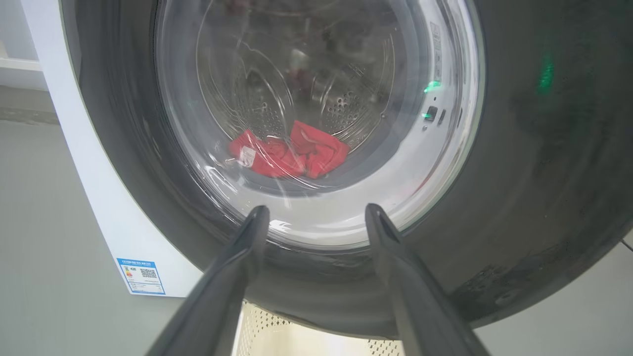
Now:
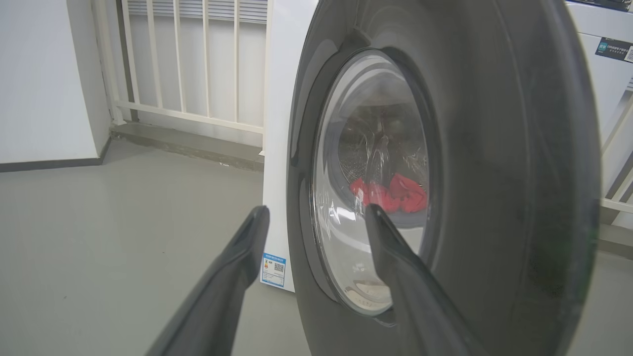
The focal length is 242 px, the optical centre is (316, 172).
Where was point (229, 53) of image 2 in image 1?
out of view
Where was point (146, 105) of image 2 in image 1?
out of view
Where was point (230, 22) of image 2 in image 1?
out of view
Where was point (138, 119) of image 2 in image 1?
out of view
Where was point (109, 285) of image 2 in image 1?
out of view
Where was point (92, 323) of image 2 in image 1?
out of view
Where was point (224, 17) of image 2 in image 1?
out of view
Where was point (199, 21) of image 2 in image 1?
out of view
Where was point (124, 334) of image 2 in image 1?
out of view
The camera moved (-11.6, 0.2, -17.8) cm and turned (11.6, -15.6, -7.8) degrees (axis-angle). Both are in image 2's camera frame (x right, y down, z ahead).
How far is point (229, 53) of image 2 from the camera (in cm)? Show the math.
Same point in image 1: out of view, so can't triangulate
Depth ~ 100.8 cm
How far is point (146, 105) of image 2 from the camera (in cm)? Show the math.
Same point in image 1: out of view, so can't triangulate
Depth ~ 116.2 cm
